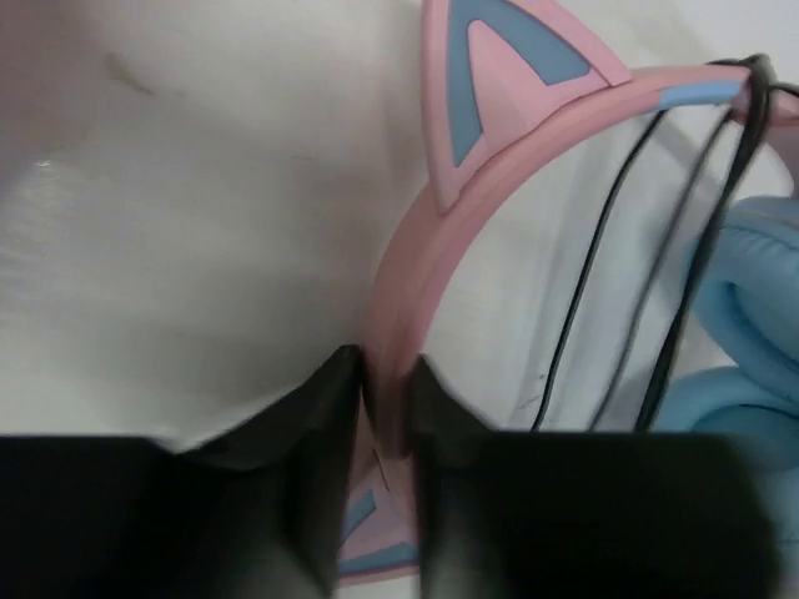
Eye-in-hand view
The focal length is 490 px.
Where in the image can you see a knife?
I can't see the knife here.
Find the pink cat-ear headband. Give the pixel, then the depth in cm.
(431, 237), 11.1 centimetres
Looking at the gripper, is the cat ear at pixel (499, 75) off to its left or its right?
right
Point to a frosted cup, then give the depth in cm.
I don't see any frosted cup in this image.
